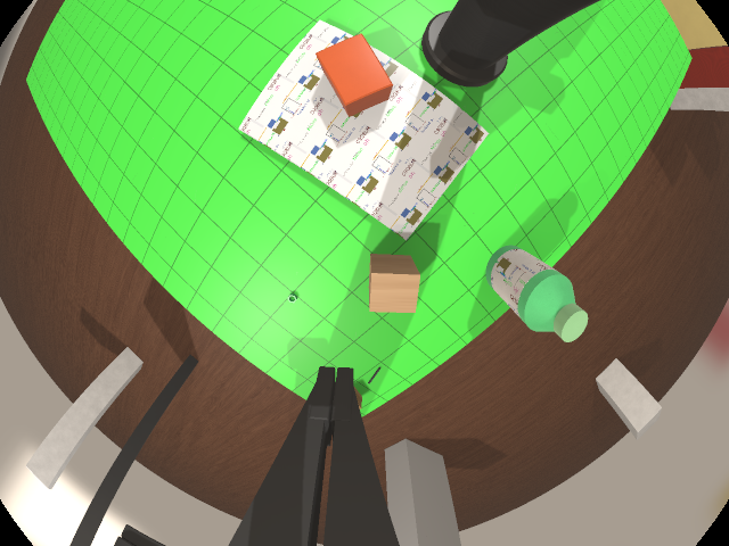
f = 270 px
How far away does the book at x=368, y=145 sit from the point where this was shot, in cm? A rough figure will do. Looks like 23 cm.
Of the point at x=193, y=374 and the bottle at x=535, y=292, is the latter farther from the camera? No
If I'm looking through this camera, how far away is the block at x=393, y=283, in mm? 234 mm or so.
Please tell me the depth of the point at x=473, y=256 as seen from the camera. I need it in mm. That's 282 mm.
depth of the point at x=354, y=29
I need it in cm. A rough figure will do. 19 cm from the camera.
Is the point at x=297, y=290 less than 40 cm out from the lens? Yes
